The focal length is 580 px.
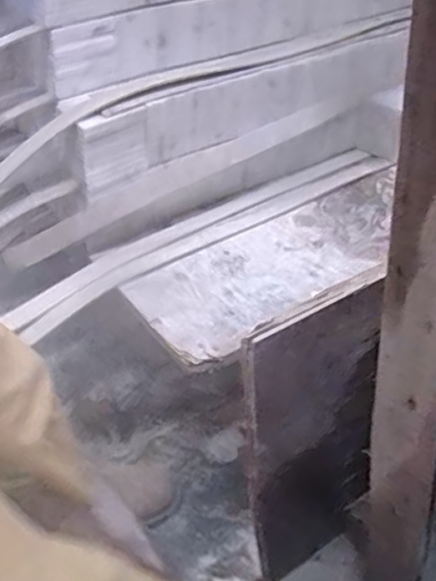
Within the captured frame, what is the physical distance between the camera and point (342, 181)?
106.4 centimetres

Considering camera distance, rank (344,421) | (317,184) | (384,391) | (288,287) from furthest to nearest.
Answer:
(317,184) → (288,287) → (344,421) → (384,391)

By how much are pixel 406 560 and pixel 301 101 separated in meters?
0.730

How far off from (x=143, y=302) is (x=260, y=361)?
0.350 meters

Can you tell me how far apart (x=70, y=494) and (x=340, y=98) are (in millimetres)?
917

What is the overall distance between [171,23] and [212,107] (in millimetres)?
151

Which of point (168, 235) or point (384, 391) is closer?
point (384, 391)

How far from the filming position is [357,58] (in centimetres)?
109.8

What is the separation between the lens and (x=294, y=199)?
0.999 metres

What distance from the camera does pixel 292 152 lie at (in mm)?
1052

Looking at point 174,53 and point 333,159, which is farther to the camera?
point 333,159

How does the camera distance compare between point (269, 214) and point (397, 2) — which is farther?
point (397, 2)

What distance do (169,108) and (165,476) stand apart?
21.28 inches

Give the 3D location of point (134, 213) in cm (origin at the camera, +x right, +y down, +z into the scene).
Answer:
(-12.9, -12.2, 90.3)

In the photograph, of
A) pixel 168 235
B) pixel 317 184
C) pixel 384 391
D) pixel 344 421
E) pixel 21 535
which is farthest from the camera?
pixel 317 184

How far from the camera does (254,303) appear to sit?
0.786 meters

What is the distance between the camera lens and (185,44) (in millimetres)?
941

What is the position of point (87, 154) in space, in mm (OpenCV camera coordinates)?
(-190, -198, 831)

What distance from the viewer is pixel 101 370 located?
1.066m

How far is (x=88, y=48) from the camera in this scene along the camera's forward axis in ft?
2.692

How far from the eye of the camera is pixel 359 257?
845mm

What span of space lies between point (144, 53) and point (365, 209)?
44.4cm

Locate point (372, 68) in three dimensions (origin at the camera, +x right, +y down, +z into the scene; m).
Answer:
(0.314, -0.450, 1.133)
